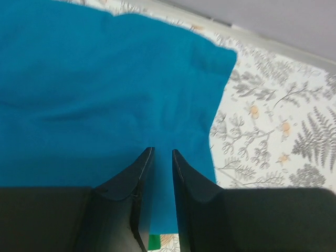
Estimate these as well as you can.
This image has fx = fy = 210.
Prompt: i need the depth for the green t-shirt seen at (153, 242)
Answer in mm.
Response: 203 mm

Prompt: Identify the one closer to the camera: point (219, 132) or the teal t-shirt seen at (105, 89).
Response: the teal t-shirt seen at (105, 89)

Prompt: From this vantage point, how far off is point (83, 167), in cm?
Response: 16.6 cm

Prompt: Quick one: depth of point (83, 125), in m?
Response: 0.169 m

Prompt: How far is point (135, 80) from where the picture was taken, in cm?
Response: 17.5 cm

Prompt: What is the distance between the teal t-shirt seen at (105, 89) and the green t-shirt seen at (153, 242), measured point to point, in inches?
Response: 6.1 in

